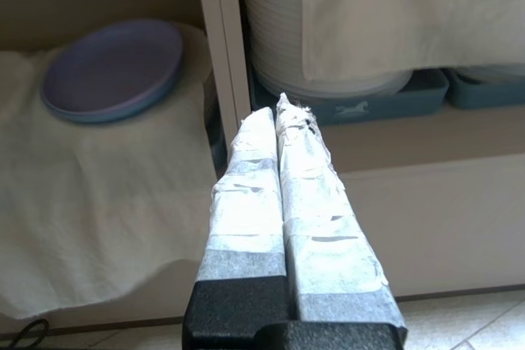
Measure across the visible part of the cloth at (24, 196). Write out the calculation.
Real size ≈ 39.3 cm
Opposite edges: (3, 52), (42, 312)
Size in the image = √((42 − 3)² + (312 − 52)²) = 263 px
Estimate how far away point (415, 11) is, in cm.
44.4
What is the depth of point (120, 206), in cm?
50.2
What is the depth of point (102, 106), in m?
0.487
